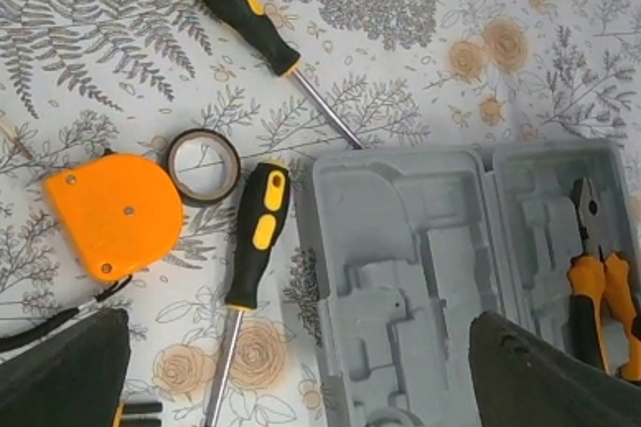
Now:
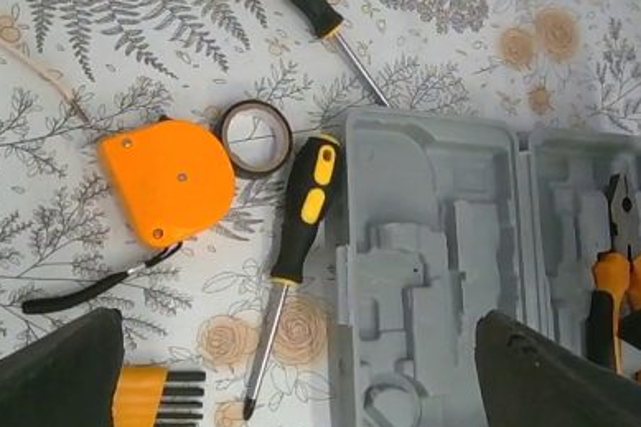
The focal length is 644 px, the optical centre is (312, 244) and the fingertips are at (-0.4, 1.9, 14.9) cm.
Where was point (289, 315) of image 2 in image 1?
[245, 340]
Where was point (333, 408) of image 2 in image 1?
out of view
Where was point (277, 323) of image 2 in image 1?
[233, 349]
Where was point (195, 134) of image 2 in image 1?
[141, 167]
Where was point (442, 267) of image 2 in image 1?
[423, 298]
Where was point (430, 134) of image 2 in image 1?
[397, 169]
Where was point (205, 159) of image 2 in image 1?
[152, 190]
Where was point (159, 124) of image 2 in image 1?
[103, 158]
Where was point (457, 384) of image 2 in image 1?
[449, 408]
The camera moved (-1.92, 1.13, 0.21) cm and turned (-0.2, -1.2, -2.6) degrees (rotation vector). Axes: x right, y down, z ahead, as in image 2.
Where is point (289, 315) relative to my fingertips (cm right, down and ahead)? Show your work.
In image 1: (245, 340)
Lens distortion: small
Corrected for the turn = (245, 340) rotated by (0.2, 1.2, 2.6) degrees = (254, 335)
Disparity in x = 254 - 289 = -35 px
Pixels from centre = 254 - 312 = -58 px
Depth = (focal length · move right - pixels from centre · move ahead) / disparity = (644 · (-1.92) - (-58) · 0.21) / (-35) = (-1236.48 - (-12.18)) / (-35) = -1224.3 / (-35) = 35.0 cm
Right of the camera = (x - centre x) · depth / focal length = (289 - 312) · 35.0 / 644 = -1.2 cm
Down from the camera = (y - centre y) · depth / focal length = (315 - 244) · 35.0 / 644 = 3.9 cm
Offset = (right, down, depth) - fingertips = (-1.2, 3.9, 35.0) - (-0.4, 1.9, 14.9) = (-0.8, 2.0, 20.1) cm
Between the fingers? no
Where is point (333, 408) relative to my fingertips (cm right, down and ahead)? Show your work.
In image 1: out of view, so can't triangulate
Depth ≈ 35.7 cm
Right of the camera = (x - centre x) · depth / focal length = (333 - 312) · 35.7 / 644 = 1.2 cm
Down from the camera = (y - centre y) · depth / focal length = (408 - 244) · 35.7 / 644 = 9.1 cm
Offset = (right, down, depth) - fingertips = (1.2, 9.1, 35.7) - (-0.4, 1.9, 14.9) = (1.6, 7.2, 20.8) cm
Between the fingers? no
